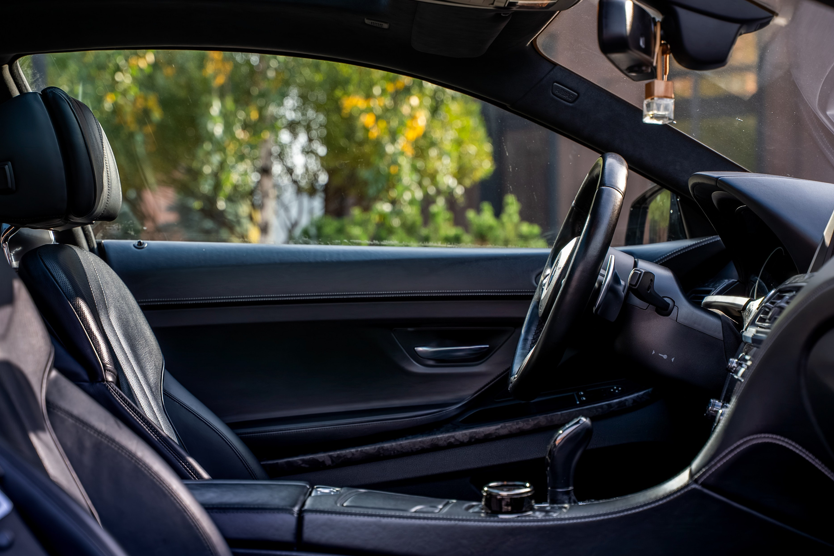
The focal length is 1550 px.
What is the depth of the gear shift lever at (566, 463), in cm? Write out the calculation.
Endpoints: (578, 416), (558, 504)
Physical span ≈ 10.9 cm
Span in pixels = sqrt((578 - 558)^2 + (504 - 416)^2) = 90 px
Depth = focal length * physical span / span in pixels = 1550 * 10.9 / 90 = 187.7 cm
